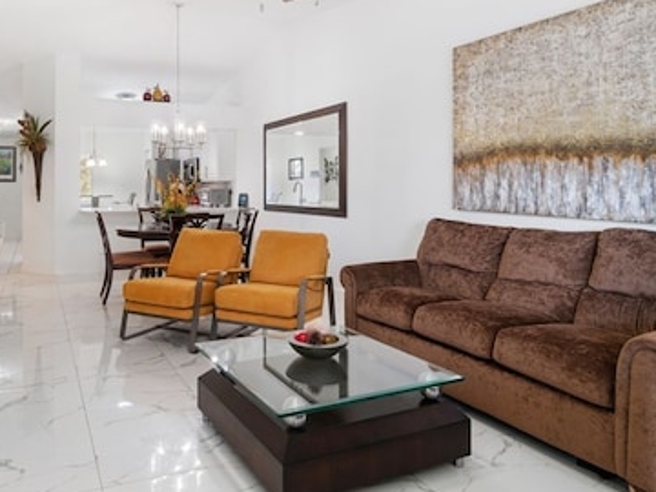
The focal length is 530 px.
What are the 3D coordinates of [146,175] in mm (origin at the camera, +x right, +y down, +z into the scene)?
(-2902, -1114, 7969)

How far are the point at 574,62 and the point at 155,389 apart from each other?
3297 millimetres

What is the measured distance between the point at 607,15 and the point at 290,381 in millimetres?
2838

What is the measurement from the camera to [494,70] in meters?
3.96

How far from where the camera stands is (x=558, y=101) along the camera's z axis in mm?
3616

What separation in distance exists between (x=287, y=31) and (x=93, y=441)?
5163mm

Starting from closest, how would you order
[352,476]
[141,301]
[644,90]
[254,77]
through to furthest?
[352,476], [644,90], [141,301], [254,77]

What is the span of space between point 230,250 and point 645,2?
3193 mm

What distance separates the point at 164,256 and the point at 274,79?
280 centimetres

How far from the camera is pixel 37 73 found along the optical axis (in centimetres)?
642

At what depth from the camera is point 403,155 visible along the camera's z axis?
15.7 ft

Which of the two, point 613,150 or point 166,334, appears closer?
point 613,150

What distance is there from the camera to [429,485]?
7.85 feet

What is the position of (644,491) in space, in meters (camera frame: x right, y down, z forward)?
(1.17, 0.91, 2.35)

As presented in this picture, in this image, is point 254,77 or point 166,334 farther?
point 254,77

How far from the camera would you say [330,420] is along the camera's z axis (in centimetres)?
224

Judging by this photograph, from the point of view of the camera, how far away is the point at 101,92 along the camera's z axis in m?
8.72

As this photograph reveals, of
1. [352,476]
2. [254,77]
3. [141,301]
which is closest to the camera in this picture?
[352,476]

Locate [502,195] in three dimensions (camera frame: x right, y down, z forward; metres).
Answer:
(1.20, -0.38, 3.99)

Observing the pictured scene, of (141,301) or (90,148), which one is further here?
(90,148)

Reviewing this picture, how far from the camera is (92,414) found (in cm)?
275

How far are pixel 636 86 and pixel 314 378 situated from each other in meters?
2.47

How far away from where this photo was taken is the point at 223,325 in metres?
4.61
